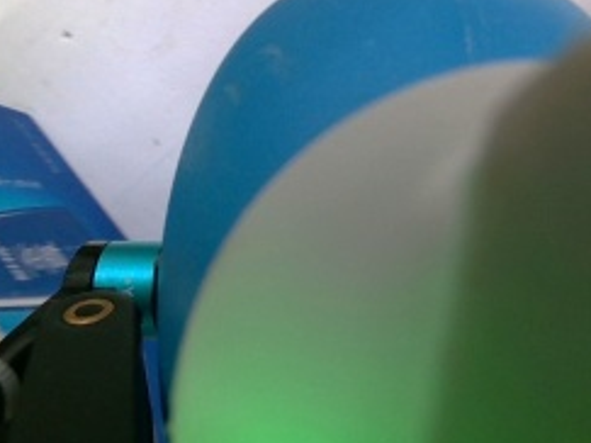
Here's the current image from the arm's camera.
1. The spot at 183,27 — depth in inches? Spell it out.
fifteen inches
2. Estimate the camera's range to the spot at 25,186. Report lengths in inches. Spell it out.
twelve inches
3. How far is it from the spot at 161,210 over to the spot at 62,176 in inches? Spell it out.
three inches
4. I'm checking: the spot at 15,193 further than 20 inches from the camera? Yes or no?
no
5. what is distance of the spot at 44,178 to the camera
Report lengths in inches. Spell it out.
thirteen inches
6. distance camera the spot at 161,210
Report lengths in inches. Spell it out.
fifteen inches
7. From this vantage point, how far off is the spot at 62,176 in inches? Spell it out.
fourteen inches
